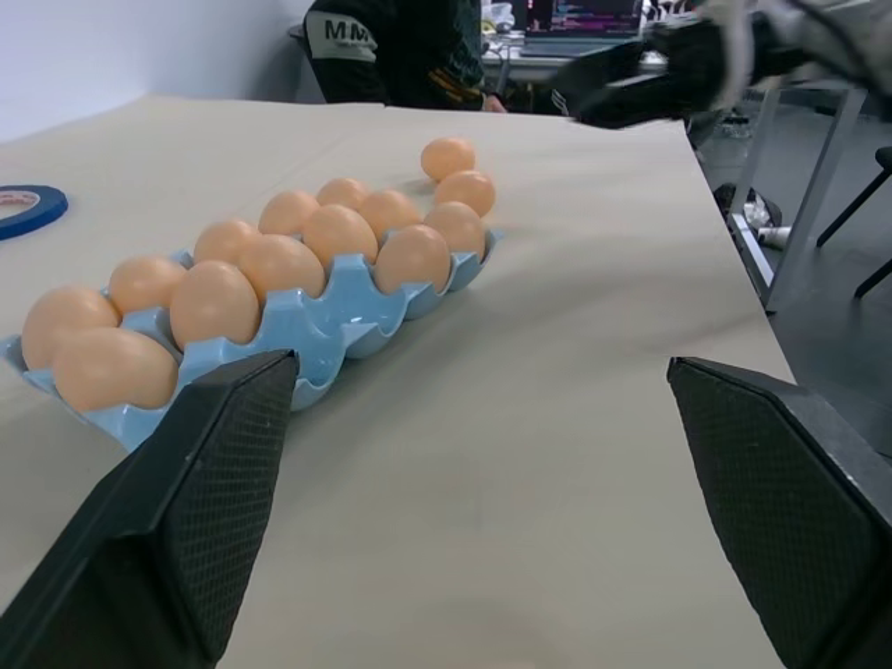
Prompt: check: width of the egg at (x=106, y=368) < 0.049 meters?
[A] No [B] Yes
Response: B

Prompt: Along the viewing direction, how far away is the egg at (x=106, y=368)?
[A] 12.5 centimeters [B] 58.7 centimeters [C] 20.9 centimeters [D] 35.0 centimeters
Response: C

